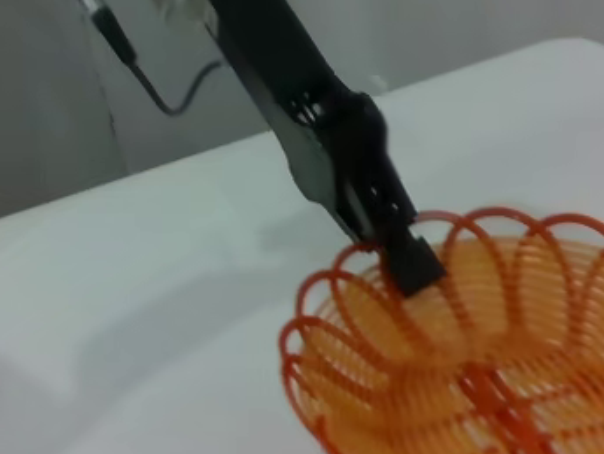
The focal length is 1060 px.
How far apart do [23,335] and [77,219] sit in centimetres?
14.9

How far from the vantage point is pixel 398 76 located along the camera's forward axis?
1571 mm

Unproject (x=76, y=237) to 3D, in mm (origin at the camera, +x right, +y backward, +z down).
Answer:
(-159, -736, 7)

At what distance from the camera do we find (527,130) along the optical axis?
0.77 metres

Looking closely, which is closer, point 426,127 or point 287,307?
point 287,307

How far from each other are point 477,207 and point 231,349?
0.20 metres

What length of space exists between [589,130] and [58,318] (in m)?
0.39

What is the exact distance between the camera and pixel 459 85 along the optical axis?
87.0 centimetres

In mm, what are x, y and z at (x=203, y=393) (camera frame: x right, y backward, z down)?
(-51, -551, 87)

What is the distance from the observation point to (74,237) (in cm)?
73.7

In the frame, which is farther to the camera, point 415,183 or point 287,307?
point 415,183

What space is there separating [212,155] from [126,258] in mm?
159

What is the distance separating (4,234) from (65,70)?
1.39 meters

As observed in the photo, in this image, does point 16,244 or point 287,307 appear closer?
point 287,307

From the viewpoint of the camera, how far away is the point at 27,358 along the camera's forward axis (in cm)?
60.7

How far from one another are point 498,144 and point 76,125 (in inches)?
60.30

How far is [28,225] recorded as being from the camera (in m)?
0.77

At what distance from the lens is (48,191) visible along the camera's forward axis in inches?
87.32

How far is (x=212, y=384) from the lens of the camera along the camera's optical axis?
556 millimetres

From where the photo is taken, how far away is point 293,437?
509 mm

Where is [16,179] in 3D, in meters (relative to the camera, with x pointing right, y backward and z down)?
(-0.598, -2.186, -0.099)
